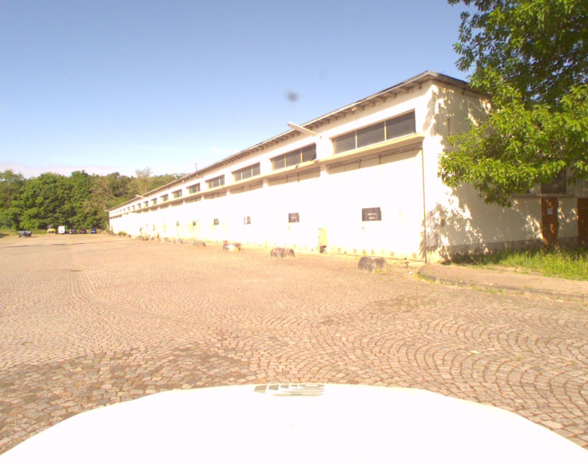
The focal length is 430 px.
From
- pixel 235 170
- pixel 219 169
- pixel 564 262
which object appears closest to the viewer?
pixel 564 262

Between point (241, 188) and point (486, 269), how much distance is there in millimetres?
18520

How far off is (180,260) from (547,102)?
47.8 feet

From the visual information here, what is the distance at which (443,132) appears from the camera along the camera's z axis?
43.2 ft

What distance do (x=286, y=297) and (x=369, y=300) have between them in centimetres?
172

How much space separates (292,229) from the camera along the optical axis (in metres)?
21.5

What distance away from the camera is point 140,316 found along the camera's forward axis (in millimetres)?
7513

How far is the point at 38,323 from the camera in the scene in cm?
718

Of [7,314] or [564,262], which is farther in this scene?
[564,262]

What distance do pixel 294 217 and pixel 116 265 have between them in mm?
8428

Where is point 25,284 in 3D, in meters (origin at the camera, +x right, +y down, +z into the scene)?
(-7.74, 1.48, 12.34)

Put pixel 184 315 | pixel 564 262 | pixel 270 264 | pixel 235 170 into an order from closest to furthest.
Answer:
pixel 184 315 < pixel 564 262 < pixel 270 264 < pixel 235 170

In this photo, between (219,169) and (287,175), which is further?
(219,169)

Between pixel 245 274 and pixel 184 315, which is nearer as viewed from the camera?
pixel 184 315

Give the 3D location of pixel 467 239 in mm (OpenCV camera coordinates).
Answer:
(5369, 191, 13693)

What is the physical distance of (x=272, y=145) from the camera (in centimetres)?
2273

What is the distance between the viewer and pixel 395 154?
14747 millimetres

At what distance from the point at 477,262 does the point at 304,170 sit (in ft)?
31.7

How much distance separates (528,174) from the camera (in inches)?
347

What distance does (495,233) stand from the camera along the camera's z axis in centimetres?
1431

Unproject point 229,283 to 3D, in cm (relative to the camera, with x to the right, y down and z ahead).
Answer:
(-168, 127, 1115)

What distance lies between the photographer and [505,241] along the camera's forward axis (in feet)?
47.7

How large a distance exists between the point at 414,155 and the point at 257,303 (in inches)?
316
